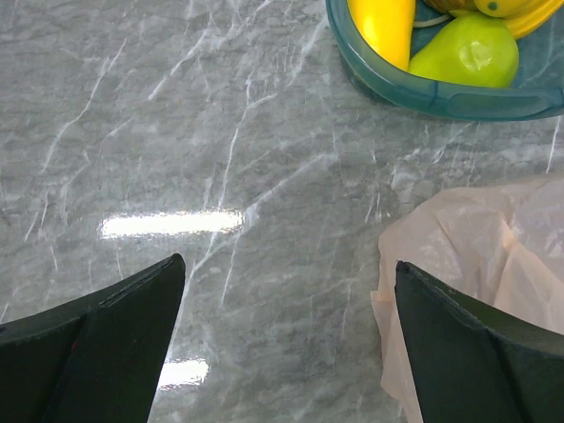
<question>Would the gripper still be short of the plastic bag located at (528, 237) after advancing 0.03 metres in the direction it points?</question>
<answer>yes</answer>
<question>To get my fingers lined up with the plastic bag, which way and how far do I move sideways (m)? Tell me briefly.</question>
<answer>I'd say 0.144 metres right.</answer>
